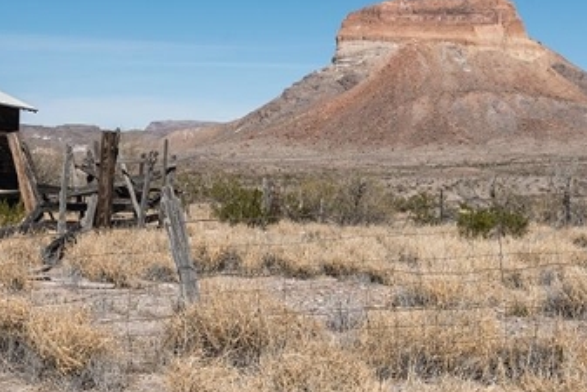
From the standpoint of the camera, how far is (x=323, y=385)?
621cm

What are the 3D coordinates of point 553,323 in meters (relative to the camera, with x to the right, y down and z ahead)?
(2.52, 1.23, 9.44)

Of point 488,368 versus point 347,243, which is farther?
point 347,243

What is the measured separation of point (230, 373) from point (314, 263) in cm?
684

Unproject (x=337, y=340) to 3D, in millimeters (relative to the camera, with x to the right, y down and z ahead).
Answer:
(341, 1187, 7741)

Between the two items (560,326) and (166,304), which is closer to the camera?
(560,326)

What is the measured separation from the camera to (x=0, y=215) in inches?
655

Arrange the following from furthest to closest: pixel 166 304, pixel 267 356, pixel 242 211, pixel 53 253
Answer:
pixel 242 211, pixel 53 253, pixel 166 304, pixel 267 356

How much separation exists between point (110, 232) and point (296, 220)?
27.5ft

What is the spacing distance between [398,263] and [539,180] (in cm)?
4080

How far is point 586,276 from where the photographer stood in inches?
428

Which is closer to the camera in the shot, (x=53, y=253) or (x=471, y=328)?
(x=471, y=328)

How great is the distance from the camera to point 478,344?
745 centimetres

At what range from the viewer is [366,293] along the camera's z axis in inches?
455

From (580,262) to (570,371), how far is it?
7.55 metres

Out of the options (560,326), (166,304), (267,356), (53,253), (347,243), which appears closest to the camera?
(267,356)

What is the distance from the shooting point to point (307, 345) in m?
7.02

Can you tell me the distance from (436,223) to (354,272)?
8612 millimetres

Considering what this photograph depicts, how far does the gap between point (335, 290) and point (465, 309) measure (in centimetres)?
279

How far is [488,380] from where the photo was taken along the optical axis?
707cm

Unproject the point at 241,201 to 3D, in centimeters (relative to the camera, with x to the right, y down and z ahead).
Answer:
(-117, 11, 2010)

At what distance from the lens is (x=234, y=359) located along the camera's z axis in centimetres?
746

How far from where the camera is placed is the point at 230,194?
68.6 ft
